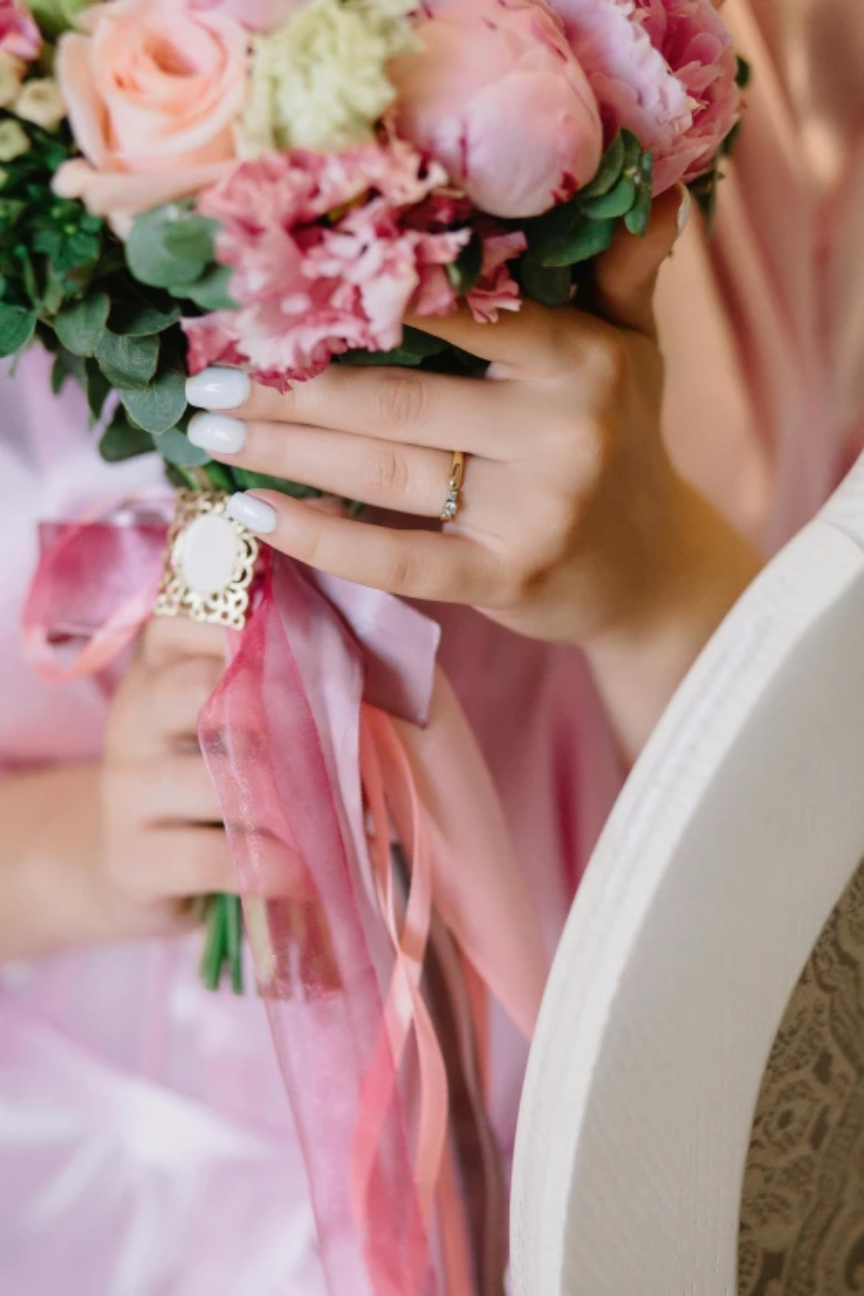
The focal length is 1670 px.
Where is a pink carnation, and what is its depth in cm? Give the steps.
Pixel: (320, 259)
Opposite edges: (191, 348), (442, 179)
Size in pixels = √((442 - 191)² + (348 - 179)²) = 303 px
Physical size ≈ 7.2 cm
Distance = focal length × physical size / size in pixels = 1670 × 7.2 / 303 = 39.7 cm
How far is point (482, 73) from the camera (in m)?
0.398
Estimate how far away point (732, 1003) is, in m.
0.459
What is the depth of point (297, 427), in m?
0.498
